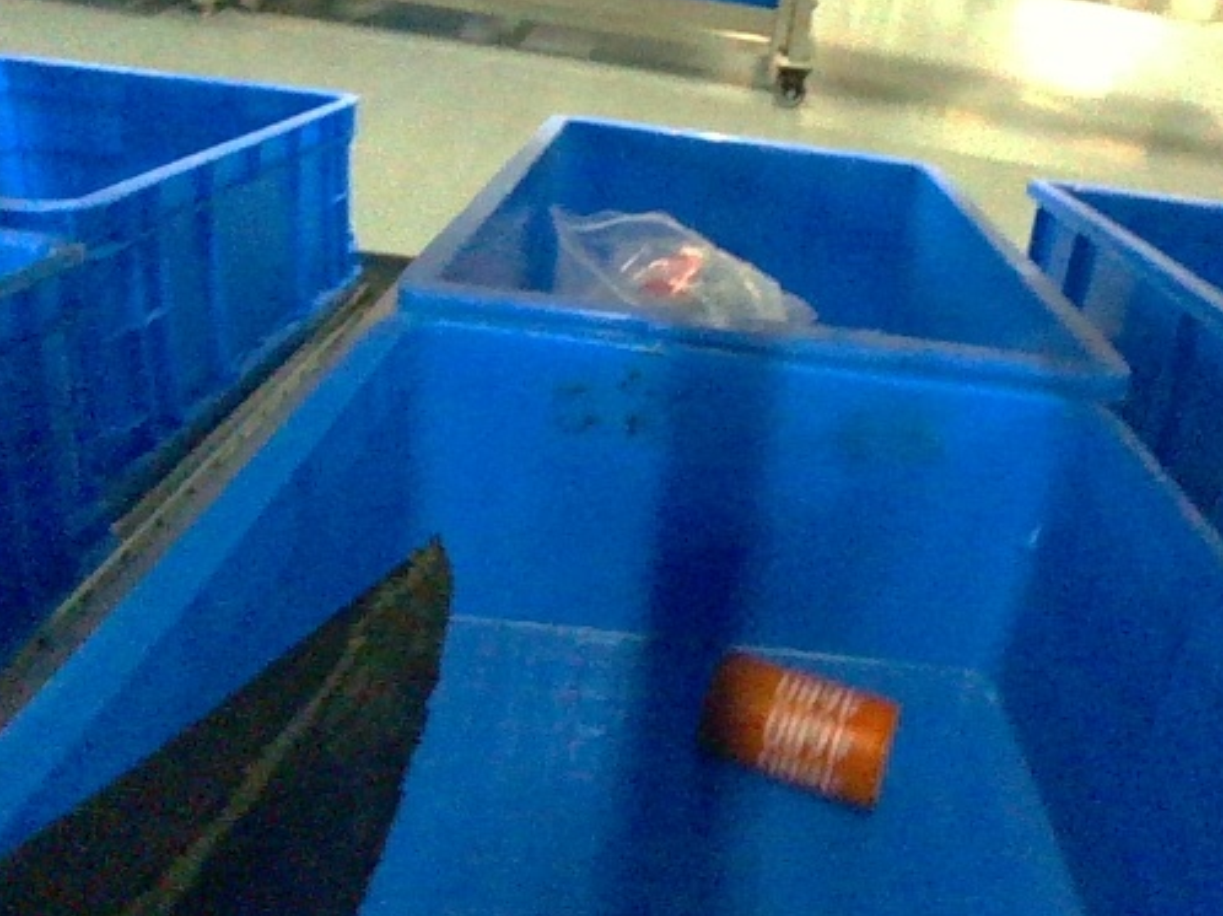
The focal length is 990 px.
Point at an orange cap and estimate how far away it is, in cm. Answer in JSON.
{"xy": [816, 733], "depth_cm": 40.5}
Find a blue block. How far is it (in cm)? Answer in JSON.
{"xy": [647, 509], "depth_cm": 45.6}
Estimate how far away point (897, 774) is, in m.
0.429
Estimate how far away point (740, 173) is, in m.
0.868
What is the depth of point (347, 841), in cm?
8.0
